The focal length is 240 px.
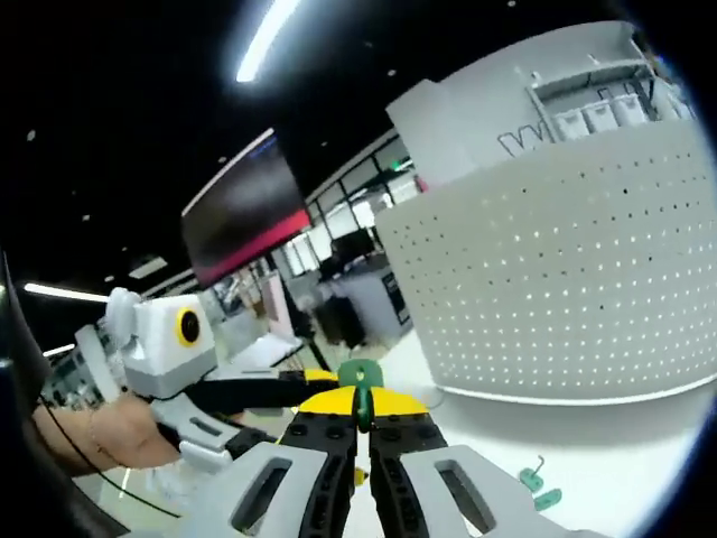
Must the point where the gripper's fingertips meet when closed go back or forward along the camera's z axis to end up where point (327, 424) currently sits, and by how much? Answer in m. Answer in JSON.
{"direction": "back", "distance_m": 0.057}

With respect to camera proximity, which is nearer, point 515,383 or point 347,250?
point 515,383

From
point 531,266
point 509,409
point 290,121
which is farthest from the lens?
point 290,121

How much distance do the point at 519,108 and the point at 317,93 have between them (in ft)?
7.143

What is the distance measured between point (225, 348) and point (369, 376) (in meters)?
4.311

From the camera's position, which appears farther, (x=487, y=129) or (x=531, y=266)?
(x=487, y=129)

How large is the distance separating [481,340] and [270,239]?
1.983ft

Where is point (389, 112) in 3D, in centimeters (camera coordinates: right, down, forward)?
(34.4, -215.3, 255.2)

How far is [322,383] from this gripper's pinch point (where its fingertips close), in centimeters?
8.5

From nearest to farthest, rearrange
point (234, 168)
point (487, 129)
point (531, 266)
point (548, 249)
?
point (548, 249) < point (531, 266) < point (234, 168) < point (487, 129)

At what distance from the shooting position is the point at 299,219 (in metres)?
0.622

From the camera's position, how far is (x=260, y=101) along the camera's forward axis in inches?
67.26

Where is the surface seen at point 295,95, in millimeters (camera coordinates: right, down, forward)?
(-705, -1892, 1868)

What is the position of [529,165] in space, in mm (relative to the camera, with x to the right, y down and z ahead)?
(181, -122, 190)

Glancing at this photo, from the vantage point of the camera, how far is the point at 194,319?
0.136 meters

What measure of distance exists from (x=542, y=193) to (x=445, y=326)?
0.844ft

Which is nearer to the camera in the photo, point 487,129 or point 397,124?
point 487,129

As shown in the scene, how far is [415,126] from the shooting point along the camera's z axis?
95.83 inches

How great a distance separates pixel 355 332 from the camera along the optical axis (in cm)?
265.3

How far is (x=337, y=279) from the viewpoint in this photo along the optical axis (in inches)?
109.88

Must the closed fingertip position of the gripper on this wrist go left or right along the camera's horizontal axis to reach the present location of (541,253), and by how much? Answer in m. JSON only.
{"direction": "right", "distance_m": 0.199}

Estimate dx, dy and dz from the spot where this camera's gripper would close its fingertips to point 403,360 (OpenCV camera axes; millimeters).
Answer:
(101, 172, 492)

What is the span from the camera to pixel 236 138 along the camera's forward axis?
82.99 inches

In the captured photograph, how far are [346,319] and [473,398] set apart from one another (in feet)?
7.543

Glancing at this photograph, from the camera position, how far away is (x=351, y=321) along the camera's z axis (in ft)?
8.713

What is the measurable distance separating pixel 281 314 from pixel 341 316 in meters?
1.840

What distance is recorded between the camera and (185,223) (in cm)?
75.1
